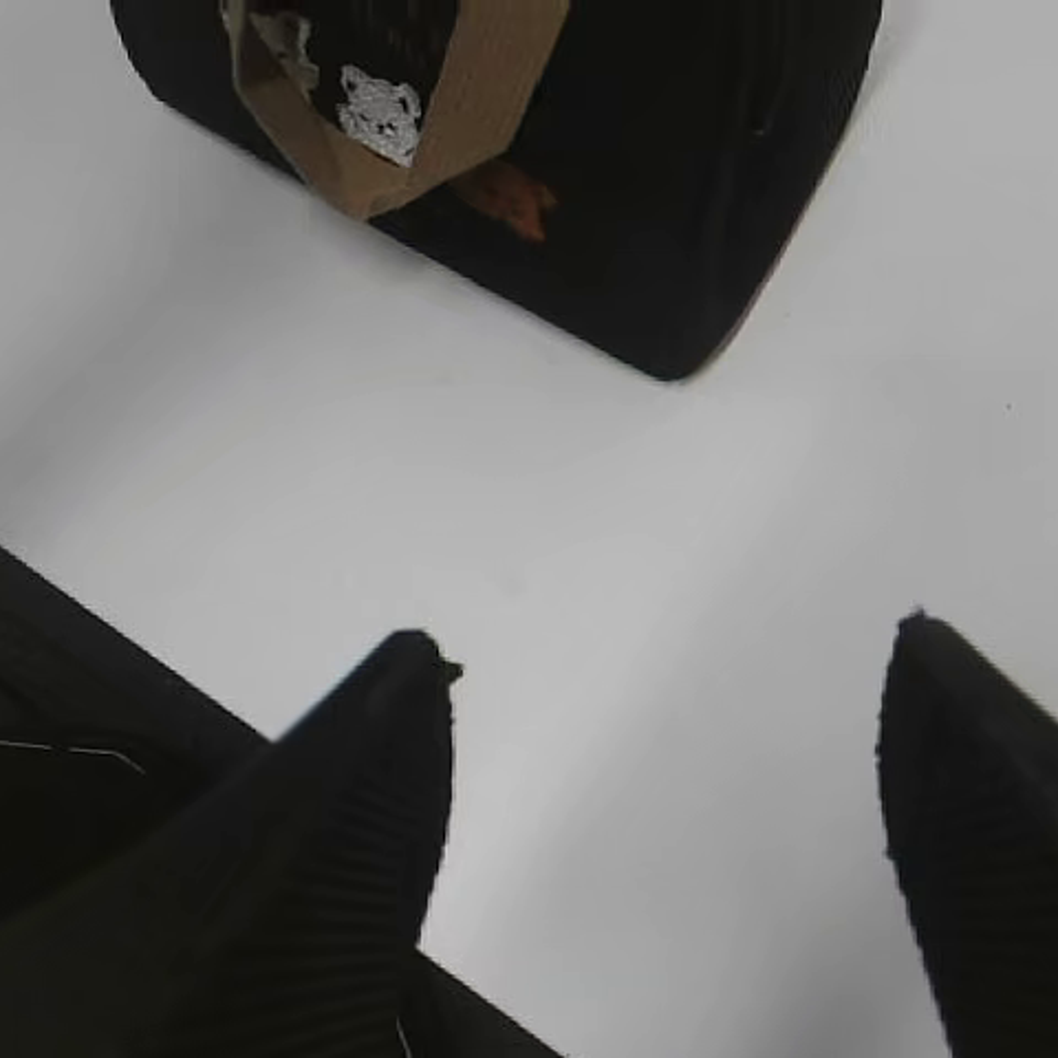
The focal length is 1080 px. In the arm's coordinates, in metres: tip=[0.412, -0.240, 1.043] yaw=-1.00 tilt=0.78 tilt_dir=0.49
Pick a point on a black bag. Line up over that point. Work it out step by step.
Black bag: at (642, 203)
Where the gripper would land: (592, 832)
Error right in the image ≈ 0.008 m
Error up in the image ≈ 0.171 m
Image right, in the arm's axes = (cos(yaw), sin(yaw)) = (cos(-1.00), sin(-1.00)) = (0.540, -0.841)
Image up, in the arm's axes = (-sin(yaw), cos(yaw)) = (0.841, 0.540)
Move = error right * image right + error up * image up = 0.008 * (0.540, -0.841) + 0.171 * (0.841, 0.540) = (0.148, 0.086) m
New position = tip + move = (0.412, -0.240) + (0.148, 0.086) = (0.560, -0.154) m
Distance to move = sqrt(0.148^2 + 0.086^2) = 0.171 m
Lined up before moving (within 0.02 m)? 0.171 >= 0.02, so no
